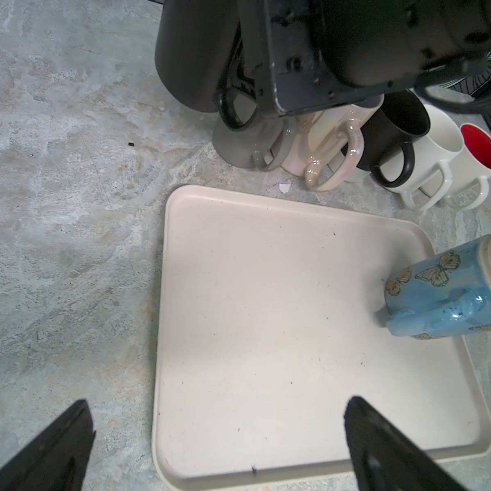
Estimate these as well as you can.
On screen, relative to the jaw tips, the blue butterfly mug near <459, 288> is higher.
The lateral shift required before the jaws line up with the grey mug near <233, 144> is 1.9 centimetres right.
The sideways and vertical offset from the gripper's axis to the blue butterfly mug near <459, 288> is 23.8 centimetres right and 6.5 centimetres down.
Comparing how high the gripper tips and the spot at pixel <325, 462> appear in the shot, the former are higher.
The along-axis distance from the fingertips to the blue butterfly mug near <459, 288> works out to 16.3 centimetres.
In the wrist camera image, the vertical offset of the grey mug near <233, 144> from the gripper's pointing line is 4.4 centimetres up.
